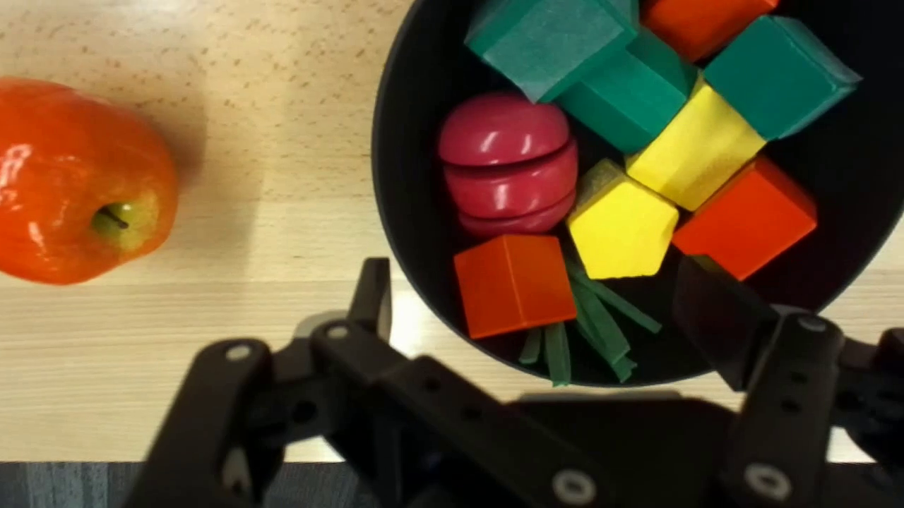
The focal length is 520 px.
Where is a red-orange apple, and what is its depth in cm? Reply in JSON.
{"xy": [78, 183], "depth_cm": 18.2}
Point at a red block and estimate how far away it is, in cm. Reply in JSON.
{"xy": [748, 219], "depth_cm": 19.0}
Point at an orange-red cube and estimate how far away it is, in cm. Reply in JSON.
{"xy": [516, 286], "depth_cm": 18.9}
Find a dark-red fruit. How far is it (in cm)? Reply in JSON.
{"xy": [508, 156], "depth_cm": 18.3}
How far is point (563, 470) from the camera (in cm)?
6.8
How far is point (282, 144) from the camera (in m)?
0.237
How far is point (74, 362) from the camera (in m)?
0.298
